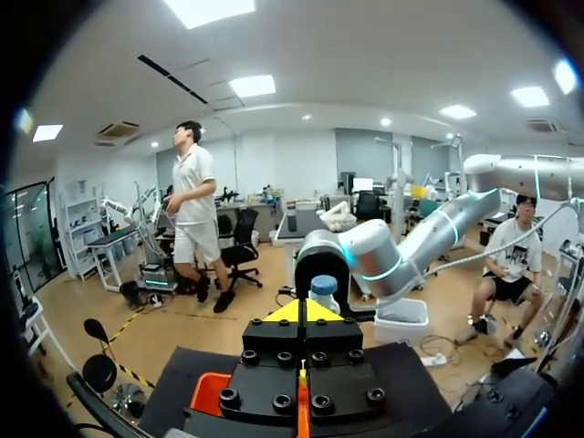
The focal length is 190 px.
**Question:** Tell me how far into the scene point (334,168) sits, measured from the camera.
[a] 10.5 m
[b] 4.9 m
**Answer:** [b]

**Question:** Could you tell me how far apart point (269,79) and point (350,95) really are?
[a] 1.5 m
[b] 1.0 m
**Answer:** [a]

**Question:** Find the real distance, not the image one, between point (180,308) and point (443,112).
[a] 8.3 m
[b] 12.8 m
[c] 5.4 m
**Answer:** [c]

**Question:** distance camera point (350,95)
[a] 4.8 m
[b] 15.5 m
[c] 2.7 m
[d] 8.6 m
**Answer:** [c]

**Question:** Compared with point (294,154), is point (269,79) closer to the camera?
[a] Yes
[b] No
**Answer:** [a]

